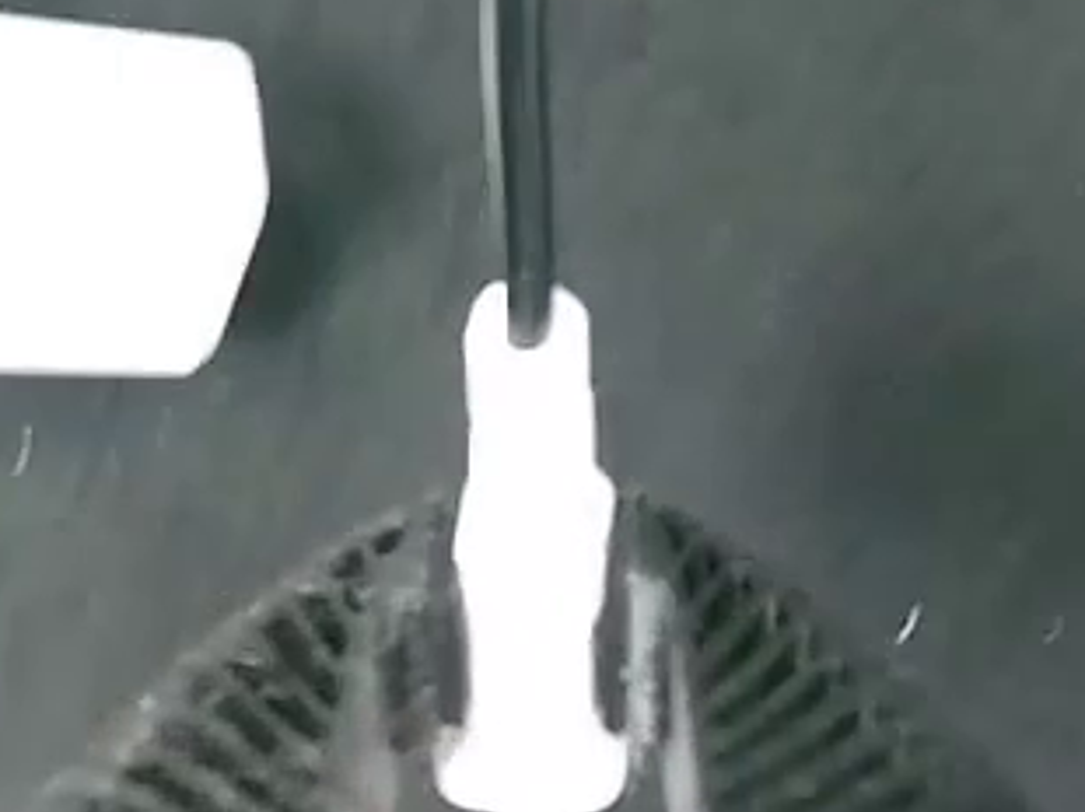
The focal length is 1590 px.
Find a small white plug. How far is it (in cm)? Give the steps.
Position in the image: (530, 453)
Opposite edges: (455, 566), (605, 576)
Apparent span = sqrt((605 - 455)^2 + (576 - 566)^2) = 150 px
True span ≈ 1.2 cm
Depth = focal length * true span / apparent span = 1590 * 1.2 / 150 = 12.7 cm
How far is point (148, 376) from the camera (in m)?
0.185
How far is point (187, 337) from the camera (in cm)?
16.8
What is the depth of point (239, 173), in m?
0.162
